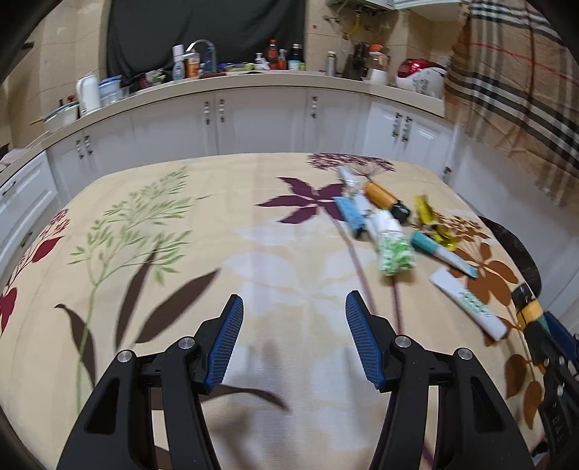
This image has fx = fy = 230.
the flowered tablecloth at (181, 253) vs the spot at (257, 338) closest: the spot at (257, 338)
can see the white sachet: yes
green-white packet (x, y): (395, 250)
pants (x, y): not in the image
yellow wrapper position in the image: (426, 209)
